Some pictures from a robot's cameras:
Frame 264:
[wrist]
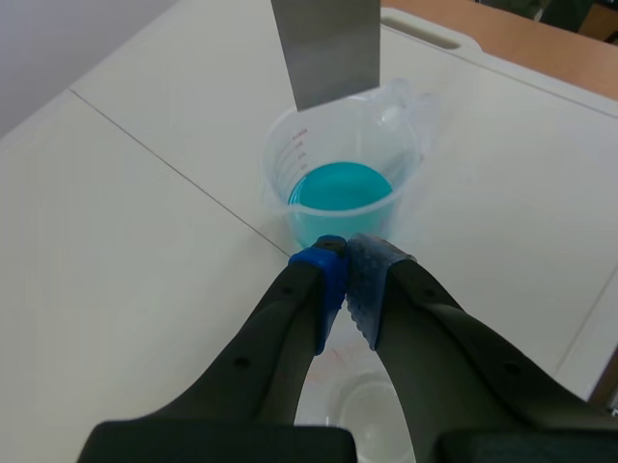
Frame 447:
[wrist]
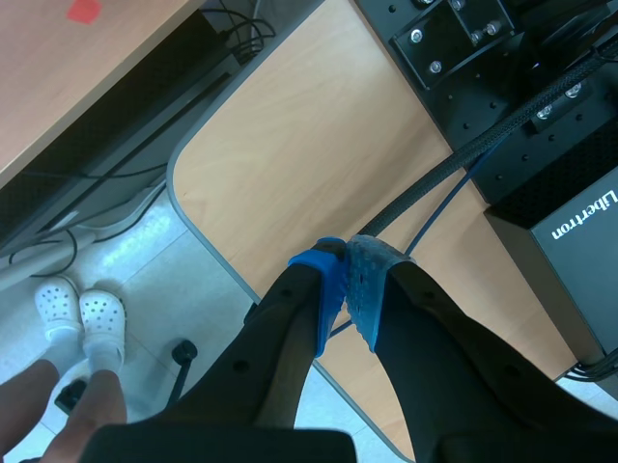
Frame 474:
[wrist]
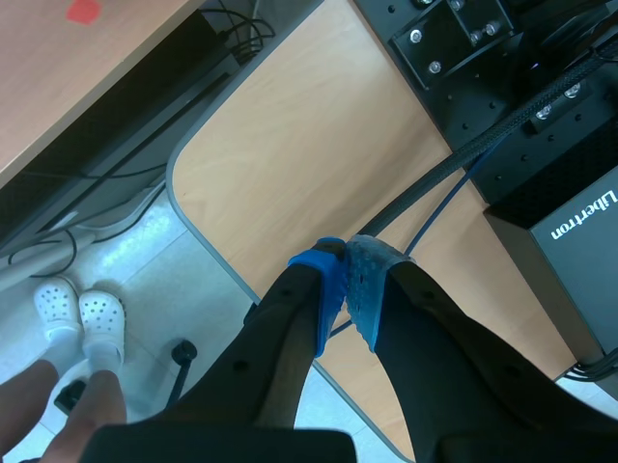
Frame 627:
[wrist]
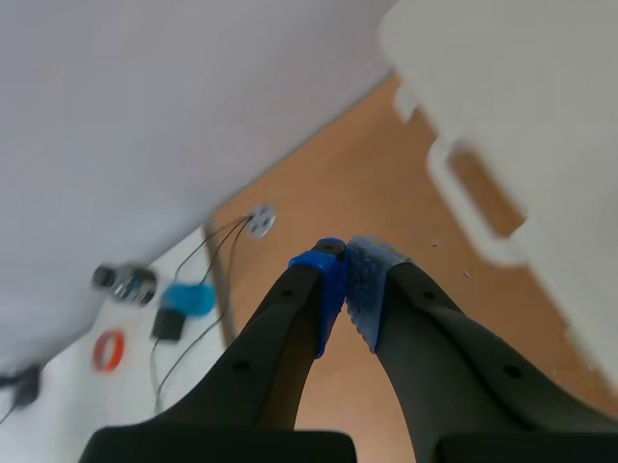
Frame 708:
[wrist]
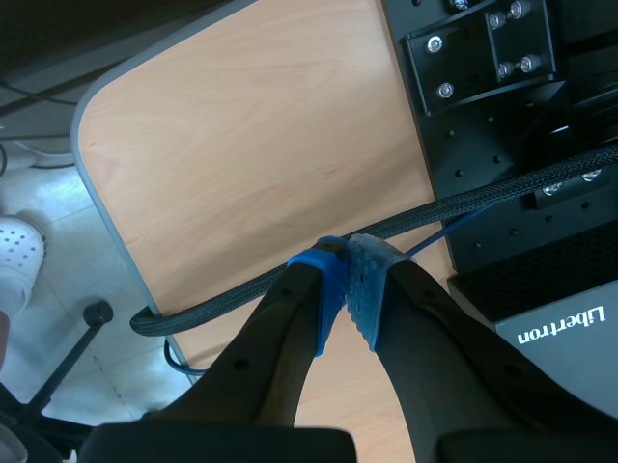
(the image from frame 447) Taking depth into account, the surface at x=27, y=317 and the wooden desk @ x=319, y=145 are 1.18 metres apart.
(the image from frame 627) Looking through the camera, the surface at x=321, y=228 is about 0.67 metres away.
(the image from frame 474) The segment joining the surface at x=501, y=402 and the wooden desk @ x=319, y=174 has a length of 0.31 metres.
